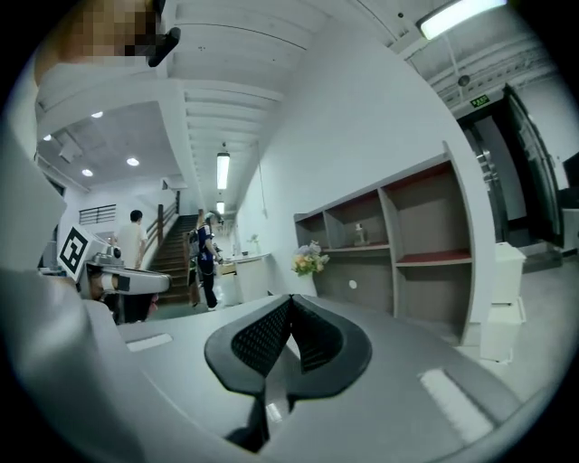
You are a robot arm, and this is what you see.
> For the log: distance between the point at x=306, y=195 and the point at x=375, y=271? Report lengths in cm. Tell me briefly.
It comes to 71.2 centimetres.
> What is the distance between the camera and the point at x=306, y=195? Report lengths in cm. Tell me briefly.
Approximately 103.5 centimetres.
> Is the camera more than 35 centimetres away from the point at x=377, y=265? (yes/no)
Yes.
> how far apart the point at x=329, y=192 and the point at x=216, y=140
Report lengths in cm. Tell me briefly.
Approximately 210.2 centimetres.
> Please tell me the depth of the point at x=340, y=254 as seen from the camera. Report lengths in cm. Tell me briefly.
It's 77.4 centimetres away.
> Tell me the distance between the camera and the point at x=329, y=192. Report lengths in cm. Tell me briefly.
81.3 centimetres.
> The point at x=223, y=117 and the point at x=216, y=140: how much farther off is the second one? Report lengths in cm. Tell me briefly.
The gap is 38.4 centimetres.
